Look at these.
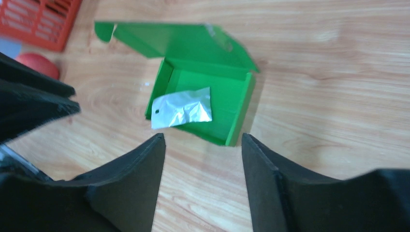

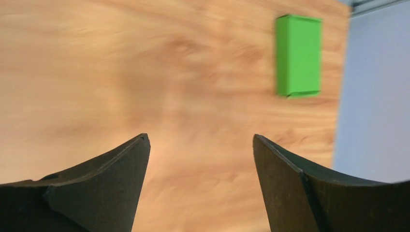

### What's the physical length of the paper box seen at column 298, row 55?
Roughly 134 millimeters

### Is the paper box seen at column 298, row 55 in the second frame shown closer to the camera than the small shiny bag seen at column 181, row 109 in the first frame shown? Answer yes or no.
No

